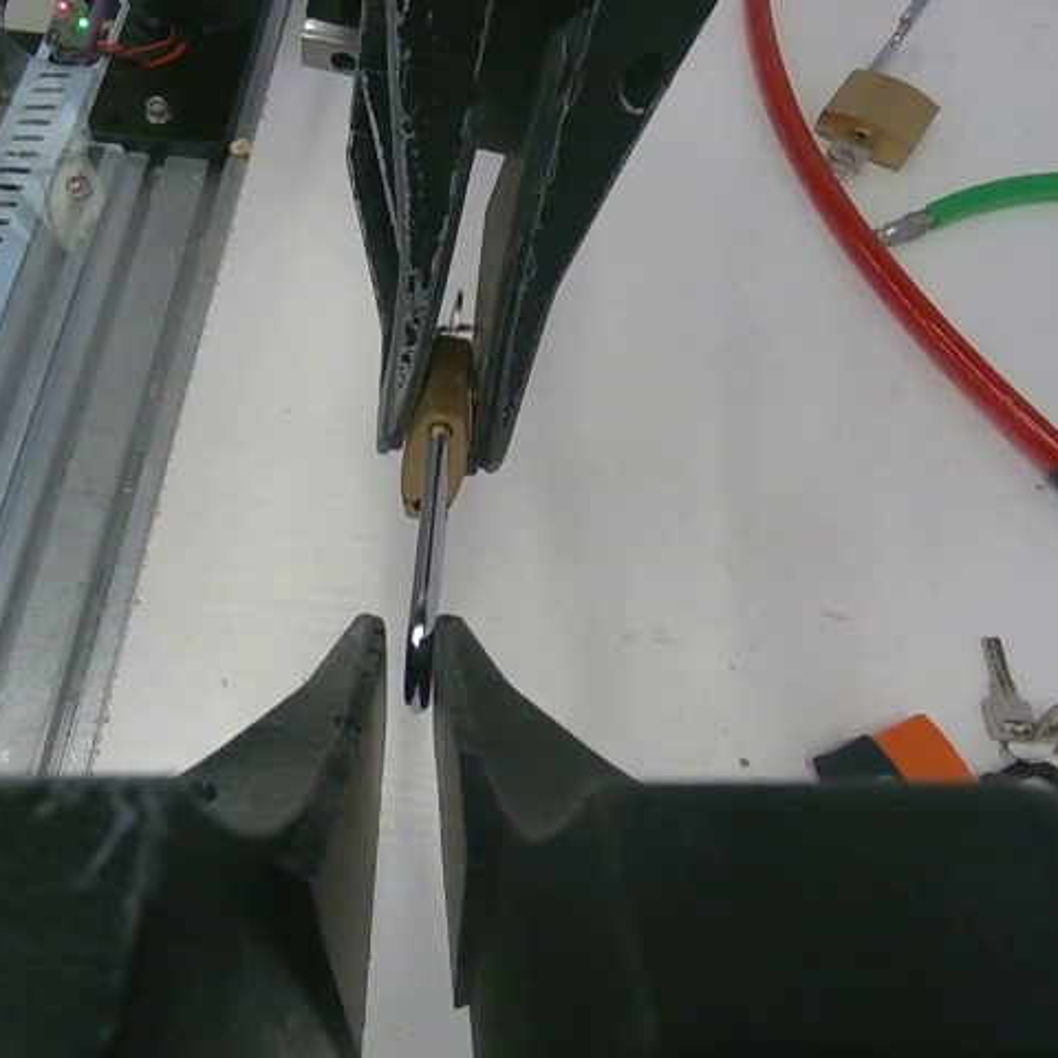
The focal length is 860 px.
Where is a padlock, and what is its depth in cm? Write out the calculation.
Pixel: (878, 111)
Opposite edges: (835, 95), (921, 138)
Size in the image = sqrt((921 - 835)^2 + (138 - 95)^2) = 96 px
Real size: about 4.7 cm
Depth = focal length * real size / size in the image = 860 * 4.7 / 96 = 42.1 cm
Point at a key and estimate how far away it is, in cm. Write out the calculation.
Pixel: (1010, 717)
Opposite edges: (989, 637), (1015, 739)
Size in the image = sqrt((1015 - 989)^2 + (739 - 637)^2) = 105 px
Real size: about 3.9 cm
Depth = focal length * real size / size in the image = 860 * 3.9 / 105 = 31.9 cm
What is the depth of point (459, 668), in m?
0.115
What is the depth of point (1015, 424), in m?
0.358
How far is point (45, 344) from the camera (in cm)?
37.4
